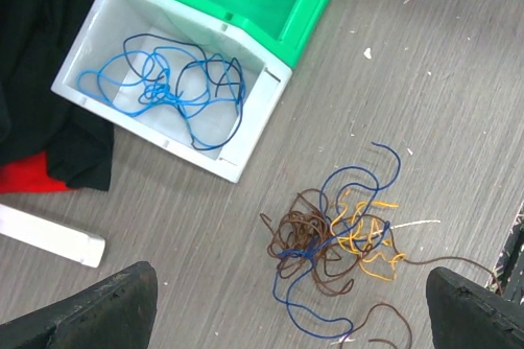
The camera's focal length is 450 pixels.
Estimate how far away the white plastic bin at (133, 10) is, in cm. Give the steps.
Real size ≈ 18.4 cm
Opposite edges: (81, 29), (266, 121)
Size in the image = √((266 - 81)² + (121 - 29)²) = 207 px
Distance = focal length · real size / size in the image = 450 · 18.4 / 207 = 40.0 cm
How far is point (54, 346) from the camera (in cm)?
8.6
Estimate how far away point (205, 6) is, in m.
0.389
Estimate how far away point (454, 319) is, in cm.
12.1
